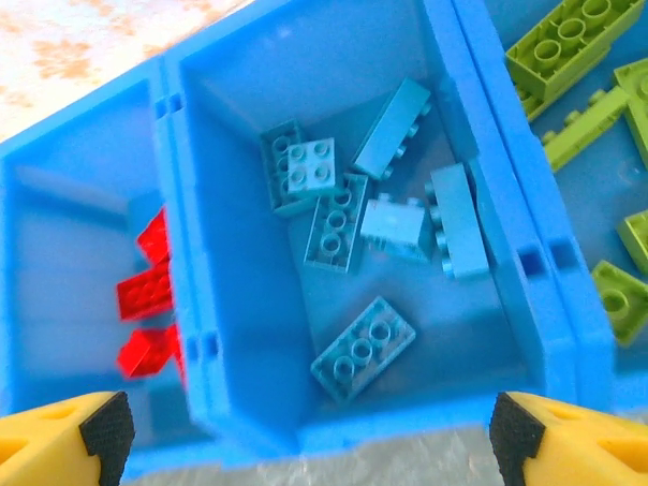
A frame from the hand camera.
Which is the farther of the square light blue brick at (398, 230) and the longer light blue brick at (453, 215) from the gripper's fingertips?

the longer light blue brick

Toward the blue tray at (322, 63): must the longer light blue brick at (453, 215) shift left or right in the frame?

left

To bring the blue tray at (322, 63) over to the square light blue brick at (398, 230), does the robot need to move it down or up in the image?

down

